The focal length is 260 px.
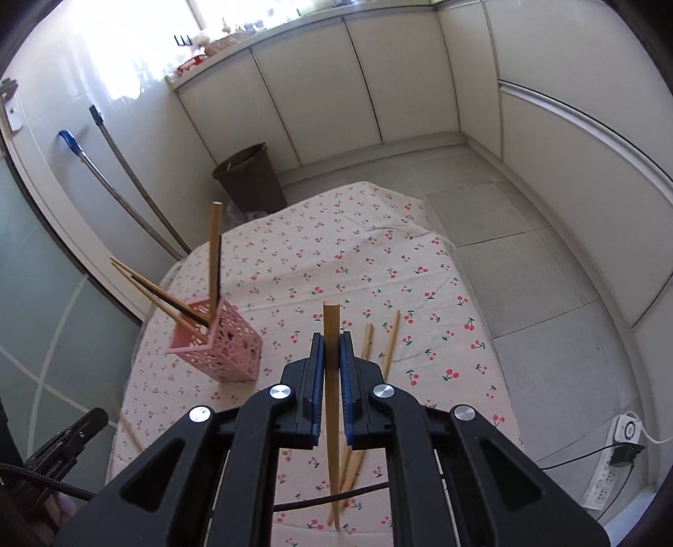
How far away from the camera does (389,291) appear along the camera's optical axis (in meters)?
0.34

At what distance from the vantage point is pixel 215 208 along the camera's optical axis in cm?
25.1

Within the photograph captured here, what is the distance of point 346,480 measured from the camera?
7.83 inches

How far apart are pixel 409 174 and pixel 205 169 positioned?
3.030ft

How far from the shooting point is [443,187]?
0.88m

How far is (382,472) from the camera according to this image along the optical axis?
0.20 meters

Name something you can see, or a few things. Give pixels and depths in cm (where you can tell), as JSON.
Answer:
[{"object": "cloth", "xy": [378, 341], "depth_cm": 29.7}, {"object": "basket", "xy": [218, 348], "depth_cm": 25.7}, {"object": "power strip", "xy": [621, 441]}]

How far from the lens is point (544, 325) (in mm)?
447

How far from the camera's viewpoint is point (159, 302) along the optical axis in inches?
10.65

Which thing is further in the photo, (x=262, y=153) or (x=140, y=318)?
(x=262, y=153)

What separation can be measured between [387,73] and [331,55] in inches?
9.67

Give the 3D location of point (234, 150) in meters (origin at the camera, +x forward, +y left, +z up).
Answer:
(1.075, 0.466, 0.614)

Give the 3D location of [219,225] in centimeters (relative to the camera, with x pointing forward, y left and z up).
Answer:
(26.1, 12.3, 5.7)

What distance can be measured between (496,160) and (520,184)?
0.18 meters

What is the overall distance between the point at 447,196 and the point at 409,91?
20.70 inches

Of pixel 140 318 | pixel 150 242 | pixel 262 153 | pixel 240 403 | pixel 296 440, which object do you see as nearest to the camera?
pixel 296 440

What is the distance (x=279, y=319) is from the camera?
368mm

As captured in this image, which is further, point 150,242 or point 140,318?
point 150,242
